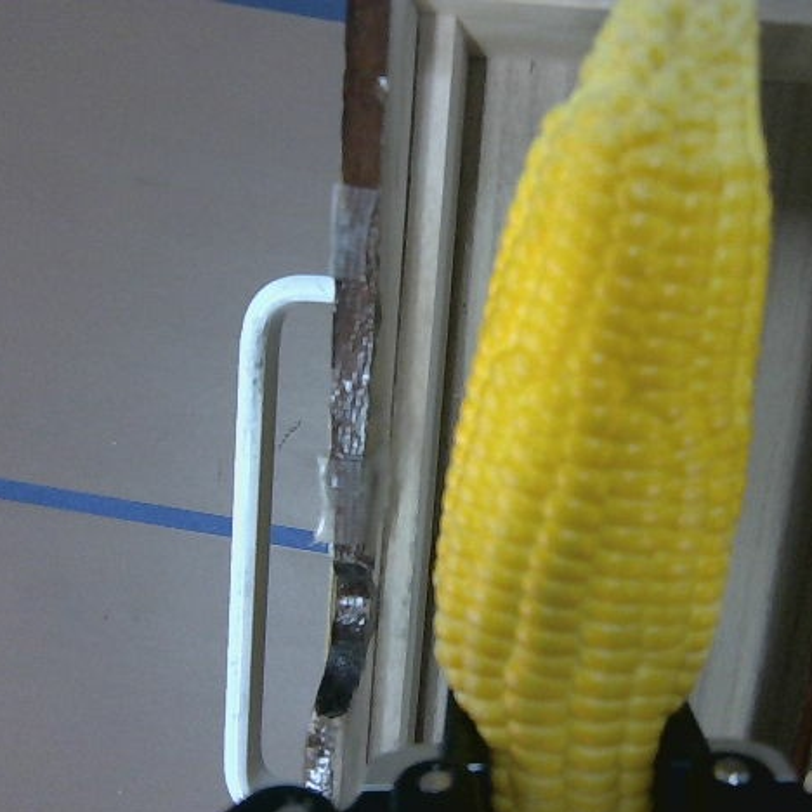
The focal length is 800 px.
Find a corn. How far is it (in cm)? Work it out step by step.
Position in the image: (597, 481)
Edges: (468, 382), (747, 440)
Size in pixels = √((747 − 468)² + (440 − 382)²) = 285 px
Real size ≈ 4.4 cm
Depth = focal length × real size / size in pixels = 800 × 4.4 / 285 = 12.4 cm
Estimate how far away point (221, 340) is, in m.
0.36
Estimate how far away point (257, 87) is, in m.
0.34
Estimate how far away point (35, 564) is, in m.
0.38
